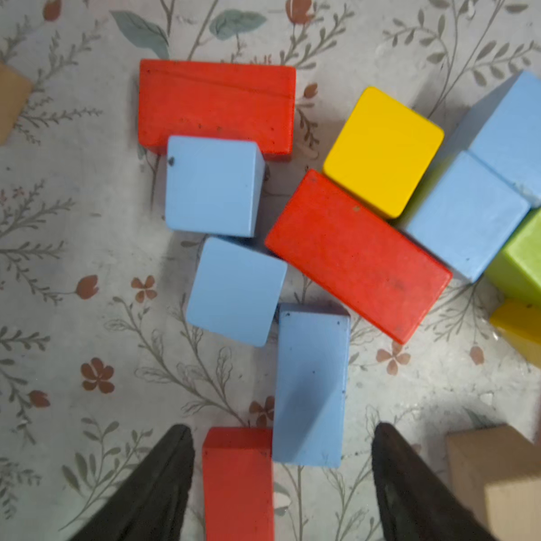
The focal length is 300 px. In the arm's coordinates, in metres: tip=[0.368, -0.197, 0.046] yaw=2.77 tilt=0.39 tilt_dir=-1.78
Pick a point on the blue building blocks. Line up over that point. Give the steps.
Blue building blocks: at (210, 186)
Where the gripper would land: (292, 403)
Gap right in the picture ≈ -0.028 m
Gap up in the picture ≈ 0.075 m
Picture right, in the arm's axes = (cos(yaw), sin(yaw)) = (cos(2.77), sin(2.77)) = (-0.932, 0.363)
Picture up, in the arm's axes = (-sin(yaw), cos(yaw)) = (-0.363, -0.932)
Move = gap right · picture right + gap up · picture up = -0.028 · (-0.932, 0.363) + 0.075 · (-0.363, -0.932) = (-0.001, -0.080) m
Goal = tip + move = (0.368, -0.197) + (-0.001, -0.080) = (0.367, -0.277) m
Distance to move = √((-0.001)² + (-0.080)²) = 0.080 m
Already lined up (within 0.02 m)? 0.080 ≥ 0.02, so no
